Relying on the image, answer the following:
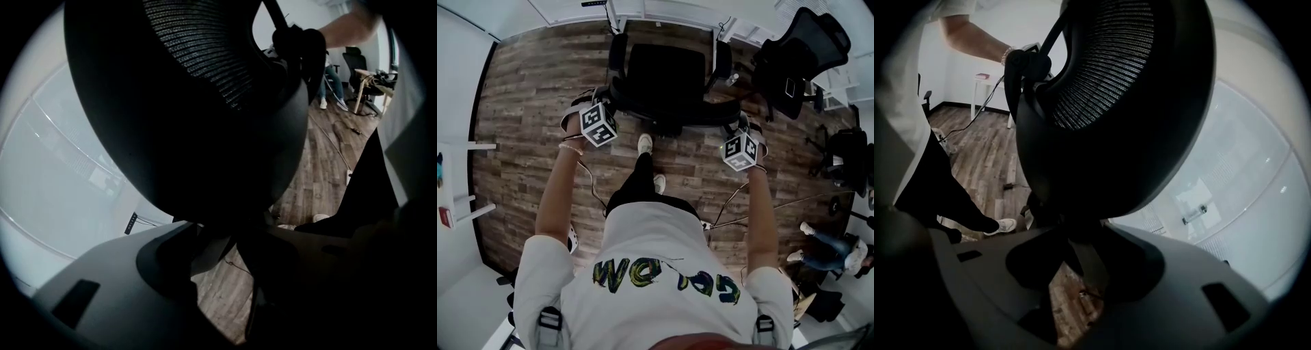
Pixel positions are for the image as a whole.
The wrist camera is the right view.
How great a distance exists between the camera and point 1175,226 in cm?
79.8

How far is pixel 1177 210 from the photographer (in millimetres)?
858

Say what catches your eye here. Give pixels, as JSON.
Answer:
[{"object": "backrest", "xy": [1113, 102]}]

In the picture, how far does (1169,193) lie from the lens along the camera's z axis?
957 millimetres

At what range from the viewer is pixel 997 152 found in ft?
3.81

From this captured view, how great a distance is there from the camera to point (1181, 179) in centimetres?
86.5

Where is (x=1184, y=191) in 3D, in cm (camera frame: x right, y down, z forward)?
(94.6, 17.7, 83.5)

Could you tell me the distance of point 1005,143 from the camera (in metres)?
1.32

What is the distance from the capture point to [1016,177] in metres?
1.14

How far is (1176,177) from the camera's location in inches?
35.86
